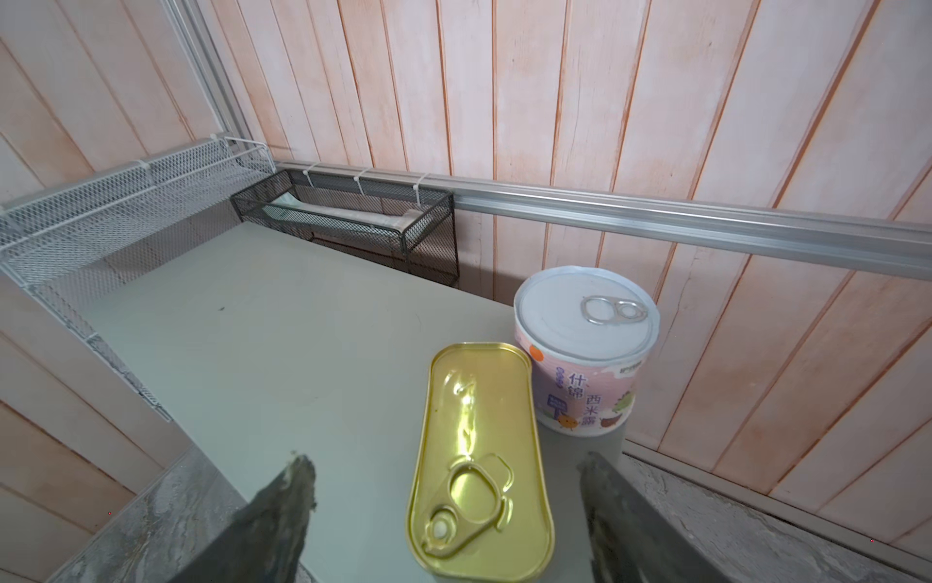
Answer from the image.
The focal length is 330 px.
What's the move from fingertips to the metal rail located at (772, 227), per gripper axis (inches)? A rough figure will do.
11 inches to the right, 0 inches up and 8 inches forward, gripper frame.
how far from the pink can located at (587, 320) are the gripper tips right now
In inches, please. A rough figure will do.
About 5 inches.
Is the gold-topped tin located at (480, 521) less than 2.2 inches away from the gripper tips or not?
yes
